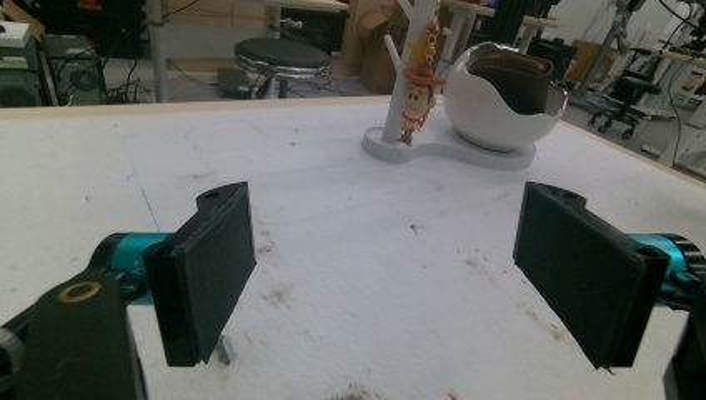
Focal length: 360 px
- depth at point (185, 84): 215cm
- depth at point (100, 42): 212cm
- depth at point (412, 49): 33cm
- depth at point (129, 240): 8cm
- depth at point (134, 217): 24cm
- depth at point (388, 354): 19cm
